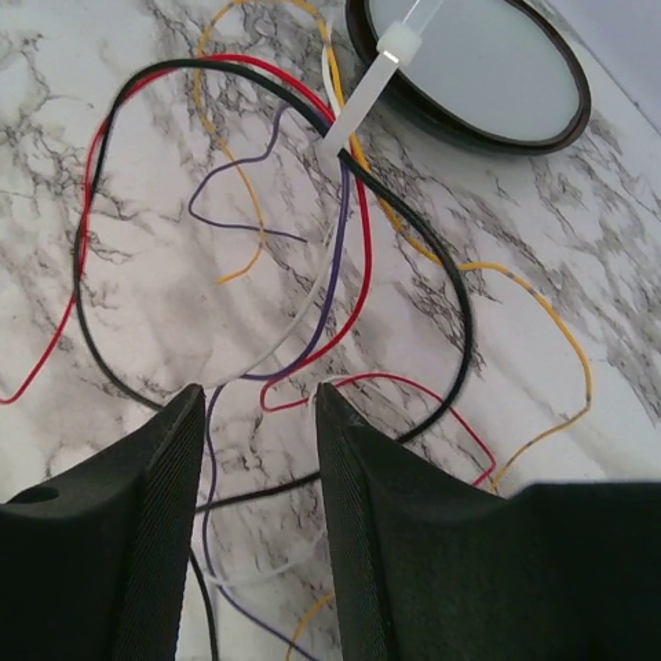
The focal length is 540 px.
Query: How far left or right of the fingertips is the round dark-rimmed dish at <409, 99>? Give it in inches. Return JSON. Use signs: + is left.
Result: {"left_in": -3.9}
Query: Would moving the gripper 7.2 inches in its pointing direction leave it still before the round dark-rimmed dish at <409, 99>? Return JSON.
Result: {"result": true}
